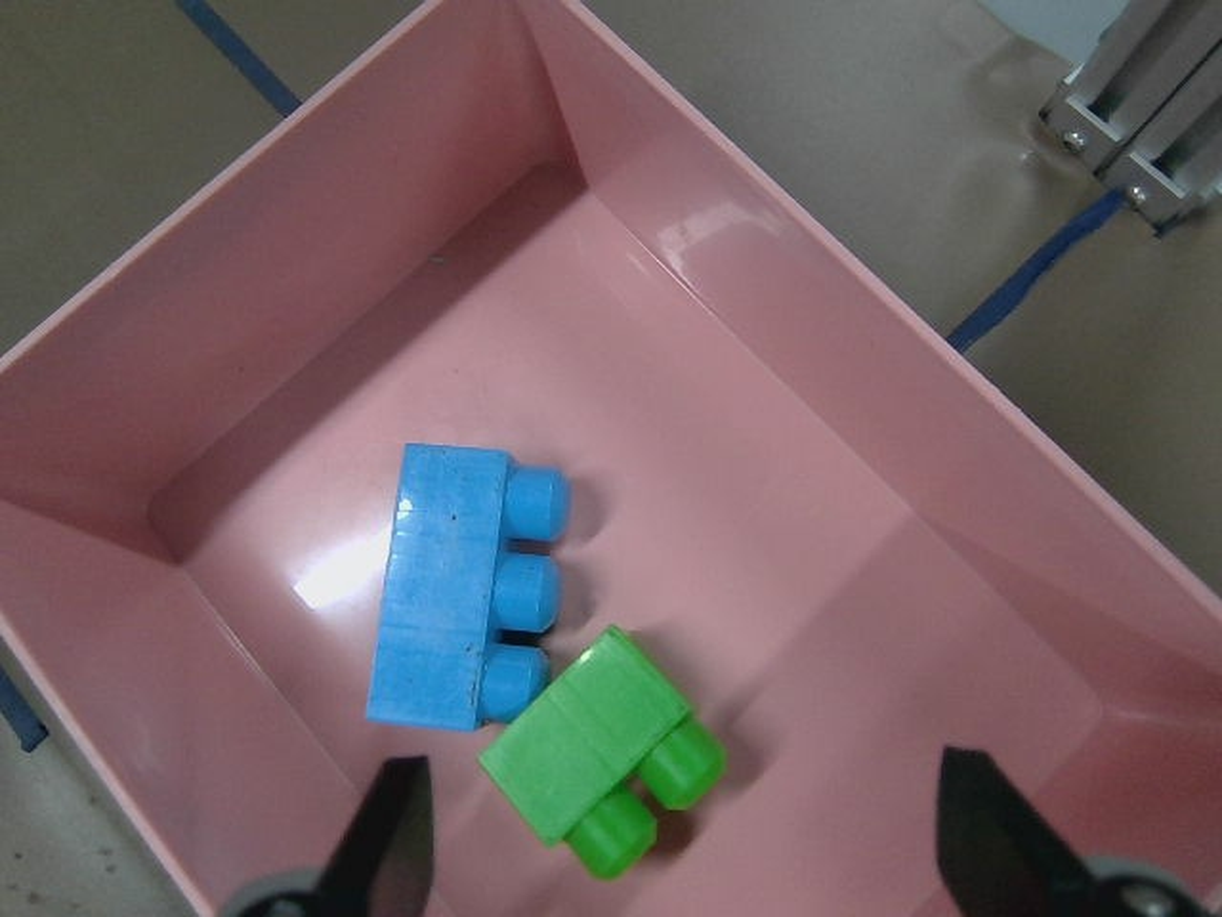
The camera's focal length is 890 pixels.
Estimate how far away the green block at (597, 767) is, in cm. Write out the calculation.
True size ≈ 6.4 cm
Opposite edges: (534, 829), (677, 691)
Apparent size = √((677 - 534)² + (829 - 691)²) = 199 px
Distance = focal length · true size / apparent size = 890 · 6.4 / 199 = 28.6 cm
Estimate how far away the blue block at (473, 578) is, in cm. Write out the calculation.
True size ≈ 9.4 cm
Opposite edges: (452, 729), (491, 451)
Apparent size = √((491 - 452)² + (729 - 451)²) = 281 px
Distance = focal length · true size / apparent size = 890 · 9.4 / 281 = 29.8 cm
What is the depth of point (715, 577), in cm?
33.1
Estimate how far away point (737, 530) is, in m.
0.334
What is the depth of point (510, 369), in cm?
35.2
